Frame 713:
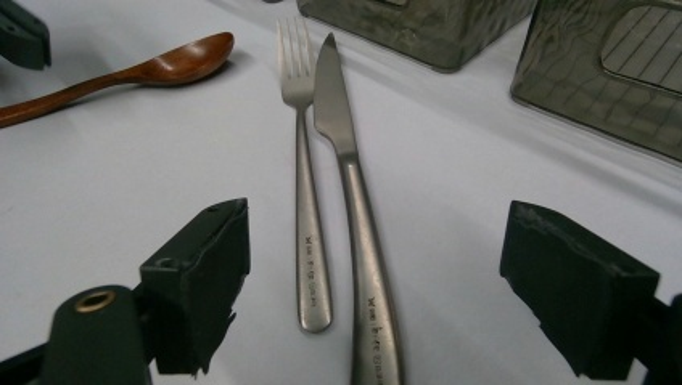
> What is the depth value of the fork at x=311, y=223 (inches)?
6.1 inches
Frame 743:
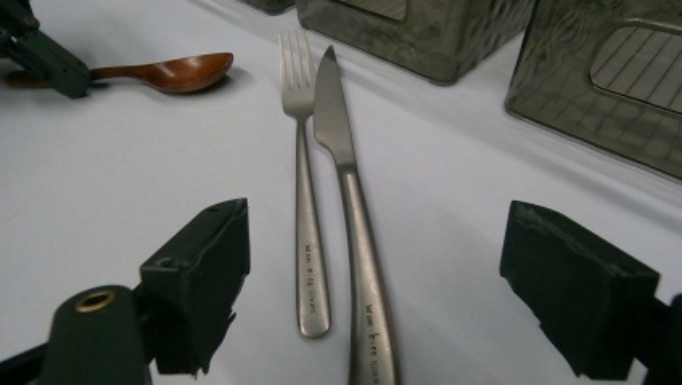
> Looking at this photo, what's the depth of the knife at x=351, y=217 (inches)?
6.3 inches
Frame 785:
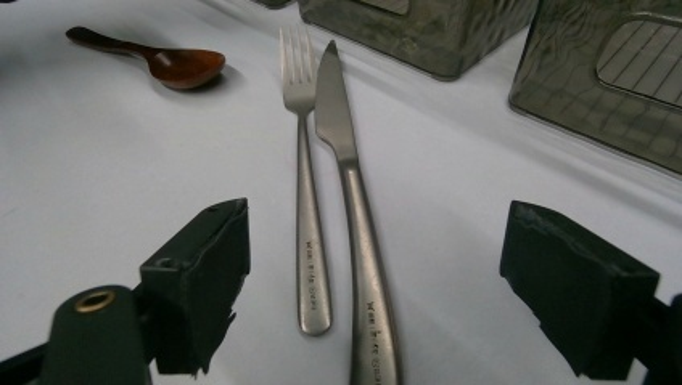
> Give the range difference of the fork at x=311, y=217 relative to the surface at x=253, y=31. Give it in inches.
-4.8 inches
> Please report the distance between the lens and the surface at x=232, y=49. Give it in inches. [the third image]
10.5 inches
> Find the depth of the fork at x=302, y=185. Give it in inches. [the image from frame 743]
6.9 inches
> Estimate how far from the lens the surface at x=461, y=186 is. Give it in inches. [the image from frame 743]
6.6 inches
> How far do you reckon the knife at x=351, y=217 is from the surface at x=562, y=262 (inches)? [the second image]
3.8 inches
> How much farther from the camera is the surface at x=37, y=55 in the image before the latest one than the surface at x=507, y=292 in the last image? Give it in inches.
3.9 inches
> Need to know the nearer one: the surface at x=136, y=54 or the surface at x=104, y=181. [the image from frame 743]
the surface at x=104, y=181
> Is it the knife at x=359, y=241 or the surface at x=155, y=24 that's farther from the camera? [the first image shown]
the surface at x=155, y=24
